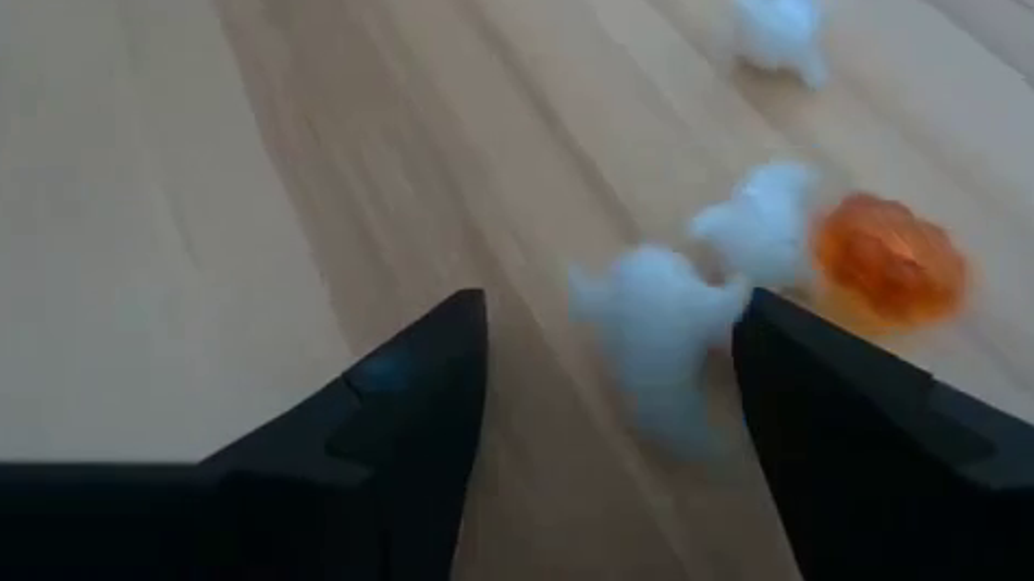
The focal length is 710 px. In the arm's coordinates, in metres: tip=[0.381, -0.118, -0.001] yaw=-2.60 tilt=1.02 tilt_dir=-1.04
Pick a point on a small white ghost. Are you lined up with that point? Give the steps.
Small white ghost: pixel (654, 323)
Where the gripper would land if it went straight down: (606, 331)
Gap right in the image ≈ 0.008 m
Gap up in the image ≈ 0.001 m
Image right, in the arm's axes = (cos(yaw), sin(yaw)) = (cos(-2.60), sin(-2.60)) = (-0.857, -0.516)
Image up, in the arm's axes = (-sin(yaw), cos(yaw)) = (0.516, -0.857)
Move = gap right · image right + gap up · image up = 0.008 · (-0.857, -0.516) + 0.001 · (0.516, -0.857) = (-0.006, -0.005) m
New position = tip + move = (0.381, -0.118) + (-0.006, -0.005) = (0.375, -0.123) m
Distance to move = √((-0.006)² + (-0.005)²) = 0.008 m
Lined up (within 0.02 m)? 0.008 < 0.02, so yes
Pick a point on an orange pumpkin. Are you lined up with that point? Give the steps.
Orange pumpkin: pixel (889, 255)
Where the gripper would land if it went straight down: (606, 331)
Gap right in the image ≈ 0.043 m
Gap up in the image ≈ 0.008 m
Image right, in the arm's axes = (cos(yaw), sin(yaw)) = (cos(-2.60), sin(-2.60)) = (-0.857, -0.516)
Image up, in the arm's axes = (-sin(yaw), cos(yaw)) = (0.516, -0.857)
Move = gap right · image right + gap up · image up = 0.043 · (-0.857, -0.516) + 0.008 · (0.516, -0.857) = (-0.033, -0.029) m
New position = tip + move = (0.381, -0.118) + (-0.033, -0.029) = (0.348, -0.147) m
Distance to move = √((-0.033)² + (-0.029)²) = 0.044 m
Lined up (within 0.02 m)? 0.044 ≥ 0.02, so no
